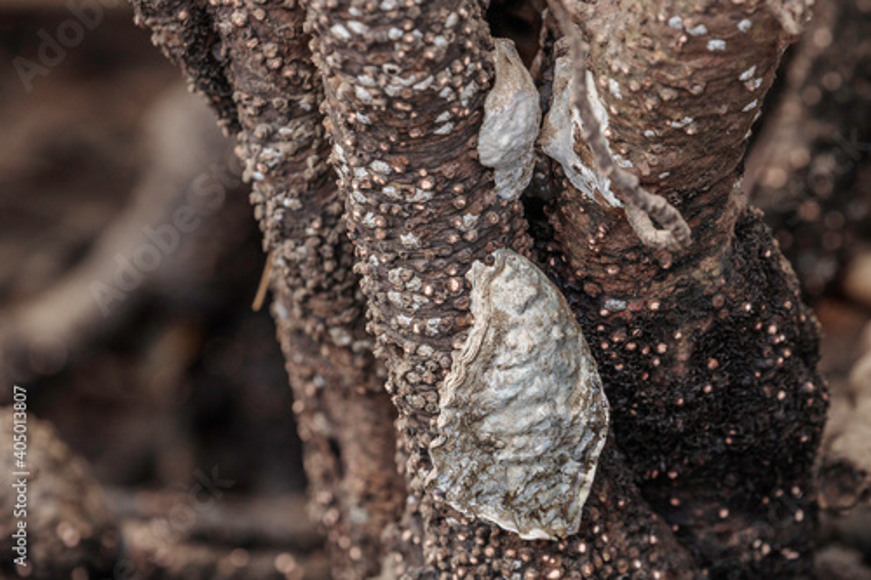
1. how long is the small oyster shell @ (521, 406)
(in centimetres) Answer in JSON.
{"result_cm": 6}
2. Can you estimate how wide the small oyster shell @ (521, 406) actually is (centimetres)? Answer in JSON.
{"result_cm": 3}
